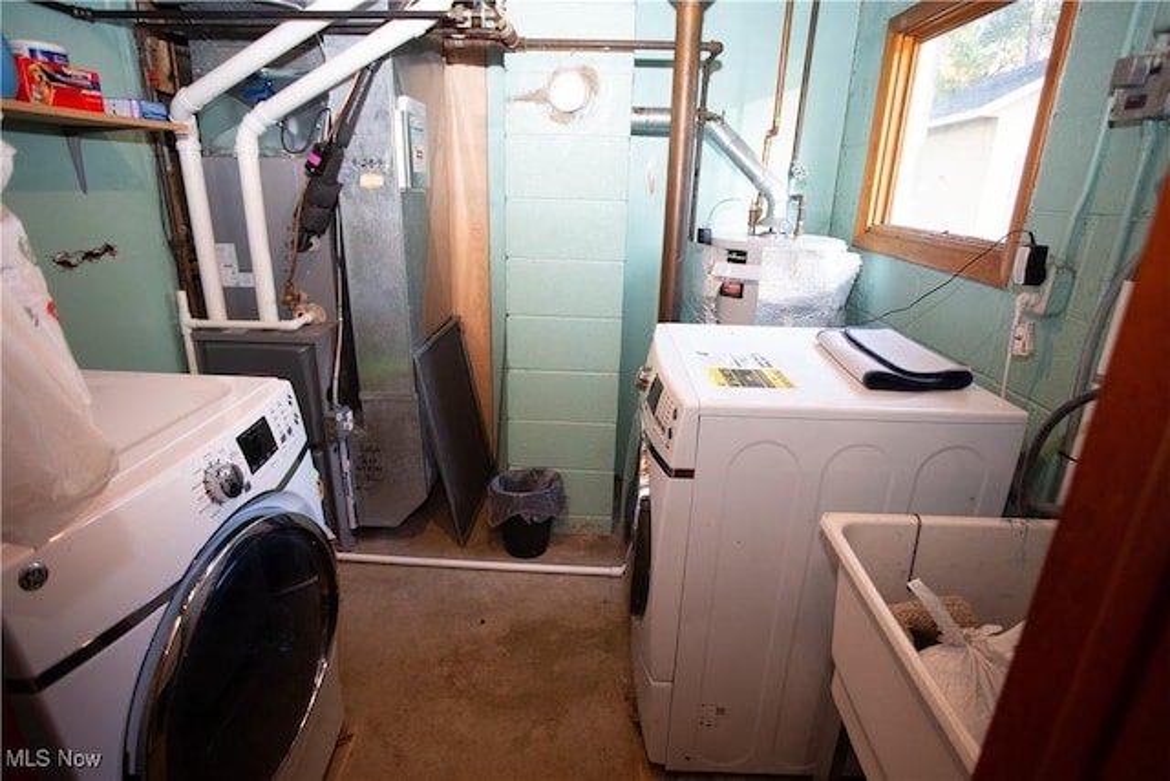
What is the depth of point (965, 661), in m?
0.78
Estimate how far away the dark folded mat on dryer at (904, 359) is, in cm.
128.9
